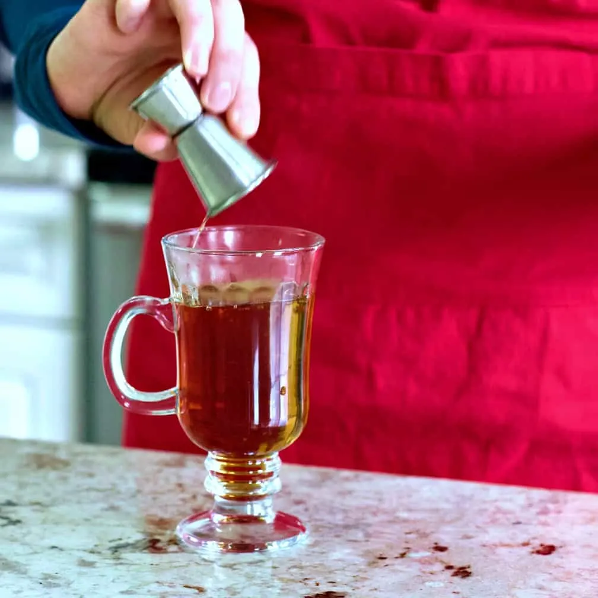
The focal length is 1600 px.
> Is the camera closer to the glass mug than to the point at (39, 60)? Yes or no?
yes
> The stainless steel jigger at pixel (202, 142) and the clear glass mug handle at pixel (117, 361): distance?
0.116 m
> How far does the ridged glass stem at pixel (242, 486) sit from the amber liquid in glass at pixel (244, 371)?
0.062 m
> How far away does the amber liquid in glass sit from the point where this was shot?
0.742 m
> how far away is the ridged glass stem from the camera in this shot
0.768 m
> From where the camera stands, is the point at (344, 459) or the clear glass mug handle closer?
the clear glass mug handle
> Can you estimate how far the glass mug rim at pixel (280, 250) is from the glass mug at pixel (232, 371)?
0.060 m
